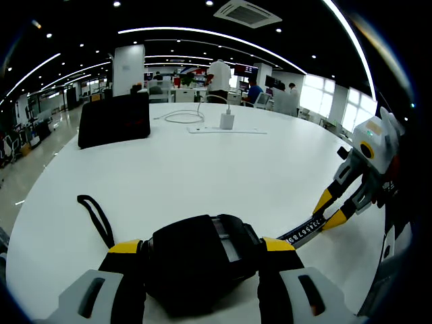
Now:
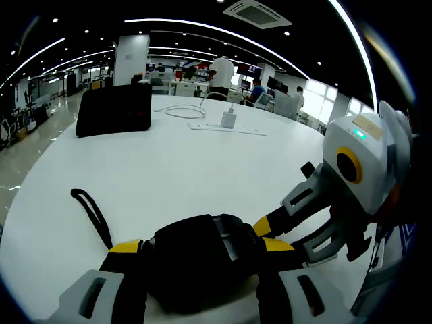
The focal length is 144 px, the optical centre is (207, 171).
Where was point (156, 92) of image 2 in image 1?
[156, 101]
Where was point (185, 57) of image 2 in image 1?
[181, 63]
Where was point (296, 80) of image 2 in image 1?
[293, 77]
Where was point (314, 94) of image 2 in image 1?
[313, 89]
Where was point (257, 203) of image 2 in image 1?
[259, 200]
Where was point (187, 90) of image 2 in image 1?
[186, 96]
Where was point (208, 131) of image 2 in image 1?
[207, 134]
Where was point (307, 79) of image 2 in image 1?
[304, 75]
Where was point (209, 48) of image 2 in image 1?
[205, 53]
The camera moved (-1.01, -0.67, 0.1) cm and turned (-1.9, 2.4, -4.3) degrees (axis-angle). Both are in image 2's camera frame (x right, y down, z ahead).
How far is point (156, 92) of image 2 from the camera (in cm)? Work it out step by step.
In image 1: (156, 101)
Lens distortion: too large to triangulate
Depth ≈ 240.1 cm
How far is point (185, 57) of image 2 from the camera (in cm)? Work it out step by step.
In image 1: (181, 63)
Lens distortion: too large to triangulate
Depth ≈ 480.9 cm
